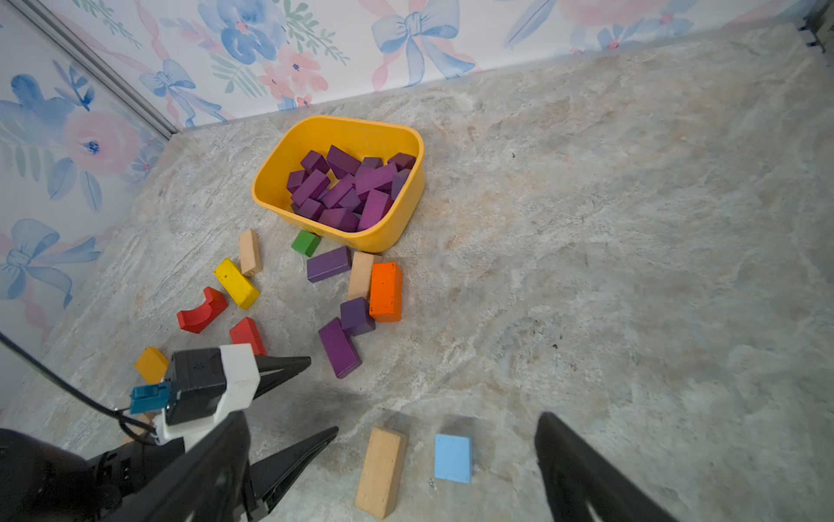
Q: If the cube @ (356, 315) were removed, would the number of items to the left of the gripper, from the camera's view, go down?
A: yes
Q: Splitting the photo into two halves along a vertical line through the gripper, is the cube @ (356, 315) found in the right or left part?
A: left
